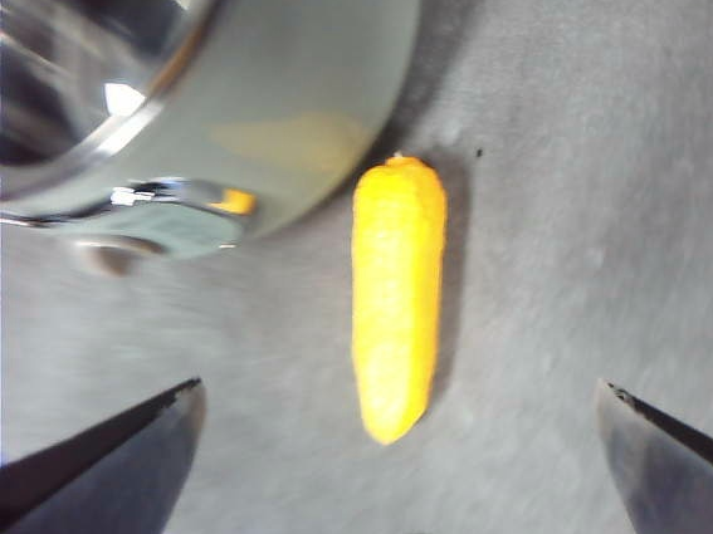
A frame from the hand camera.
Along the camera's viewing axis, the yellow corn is 26.2 centimeters out.
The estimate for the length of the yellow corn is 13.7 centimeters.
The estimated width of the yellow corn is 4.2 centimeters.
